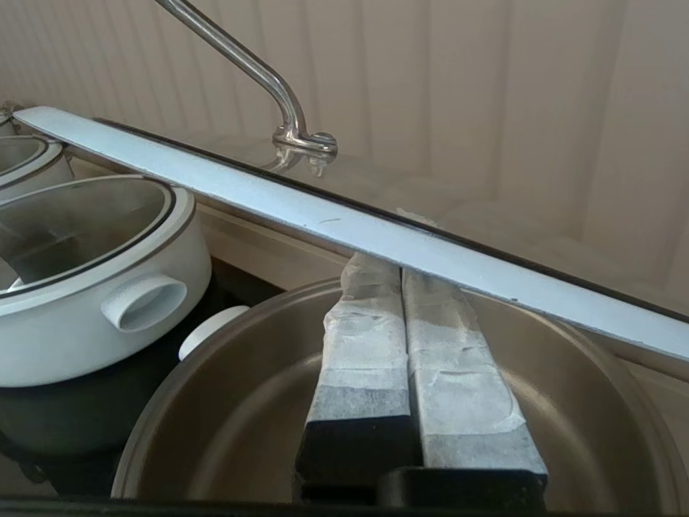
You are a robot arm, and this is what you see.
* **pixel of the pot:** column 222, row 416
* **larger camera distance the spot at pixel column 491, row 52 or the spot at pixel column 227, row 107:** The spot at pixel column 227, row 107.
